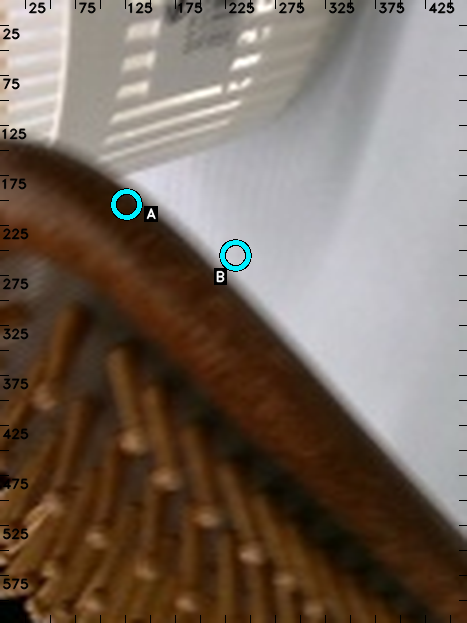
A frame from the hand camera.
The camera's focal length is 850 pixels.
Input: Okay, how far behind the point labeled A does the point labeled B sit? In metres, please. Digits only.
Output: 0.260
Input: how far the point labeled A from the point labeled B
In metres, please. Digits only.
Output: 0.260
